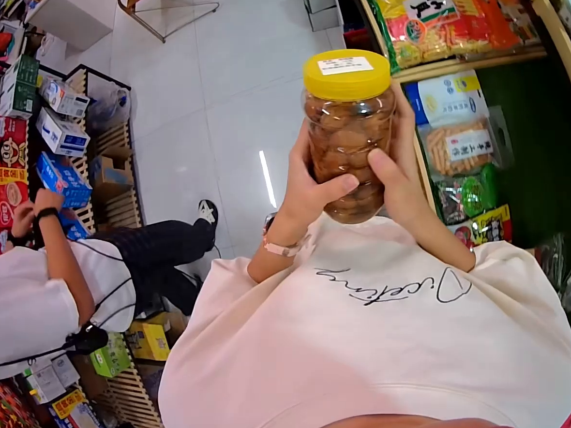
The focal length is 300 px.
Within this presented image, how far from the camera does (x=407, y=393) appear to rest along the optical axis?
164 millimetres

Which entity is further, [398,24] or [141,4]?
[141,4]

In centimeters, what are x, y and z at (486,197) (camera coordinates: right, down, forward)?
(57.6, -4.6, 71.4)

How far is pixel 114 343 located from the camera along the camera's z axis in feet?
3.935

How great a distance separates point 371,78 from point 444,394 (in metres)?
0.238

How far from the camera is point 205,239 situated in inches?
57.37

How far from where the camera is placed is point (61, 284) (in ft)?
1.418

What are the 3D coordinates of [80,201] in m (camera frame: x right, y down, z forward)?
(-1.026, -0.052, 1.218)

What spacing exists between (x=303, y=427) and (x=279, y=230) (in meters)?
0.224

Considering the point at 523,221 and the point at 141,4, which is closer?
the point at 523,221

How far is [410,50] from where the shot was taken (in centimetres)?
72.9

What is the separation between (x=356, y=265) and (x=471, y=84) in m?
0.778

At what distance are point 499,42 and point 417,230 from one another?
77.8 centimetres

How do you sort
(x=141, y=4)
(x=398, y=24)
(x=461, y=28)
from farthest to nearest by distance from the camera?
(x=141, y=4)
(x=398, y=24)
(x=461, y=28)

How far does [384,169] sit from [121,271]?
75.6 cm

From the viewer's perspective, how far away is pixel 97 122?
1594 millimetres

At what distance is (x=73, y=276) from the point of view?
509 mm

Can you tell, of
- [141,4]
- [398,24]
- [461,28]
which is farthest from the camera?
[141,4]

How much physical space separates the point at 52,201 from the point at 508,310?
2.940 feet

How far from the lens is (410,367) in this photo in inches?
7.25

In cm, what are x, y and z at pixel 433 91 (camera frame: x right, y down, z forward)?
(43.4, -36.6, 74.6)

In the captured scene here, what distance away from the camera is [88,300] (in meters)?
0.510
